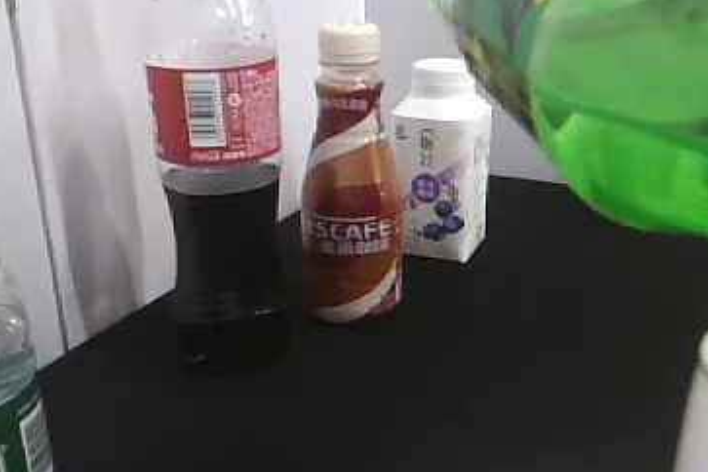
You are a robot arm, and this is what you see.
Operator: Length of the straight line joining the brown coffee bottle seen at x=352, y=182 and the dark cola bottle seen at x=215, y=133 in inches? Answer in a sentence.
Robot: The distance is about 3.9 in.
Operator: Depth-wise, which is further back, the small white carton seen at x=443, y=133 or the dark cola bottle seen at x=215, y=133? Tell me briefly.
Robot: The small white carton.
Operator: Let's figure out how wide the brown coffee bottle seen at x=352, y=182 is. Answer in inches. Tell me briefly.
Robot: About 2.0 in.
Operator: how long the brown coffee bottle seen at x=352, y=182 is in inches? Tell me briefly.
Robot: close to 6.3 in
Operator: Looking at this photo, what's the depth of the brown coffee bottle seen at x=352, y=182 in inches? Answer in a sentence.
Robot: I'd estimate 20.7 in.
